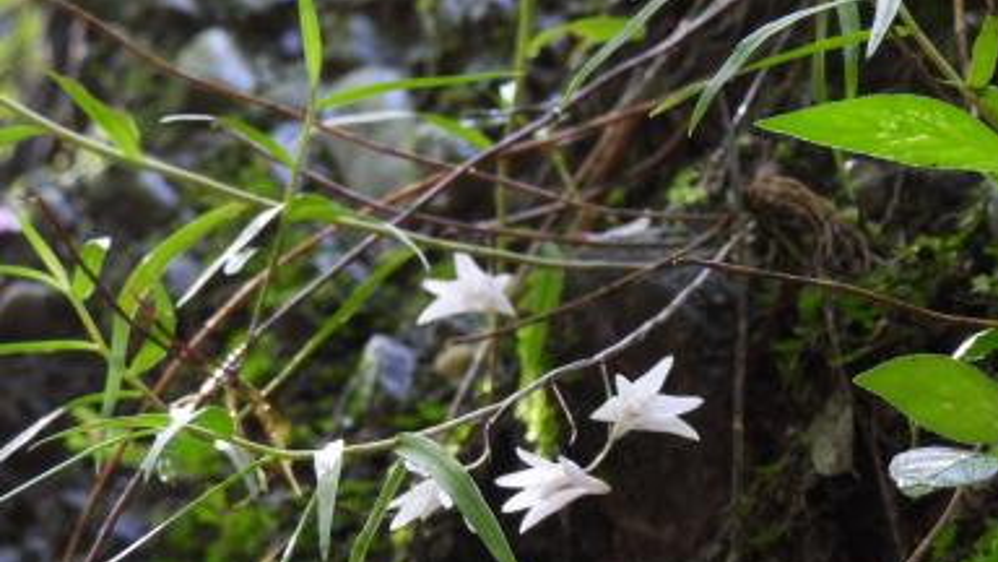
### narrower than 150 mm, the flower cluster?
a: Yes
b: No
a

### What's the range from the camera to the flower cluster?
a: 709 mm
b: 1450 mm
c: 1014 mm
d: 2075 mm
a

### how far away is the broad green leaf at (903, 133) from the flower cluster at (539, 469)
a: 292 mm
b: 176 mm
b

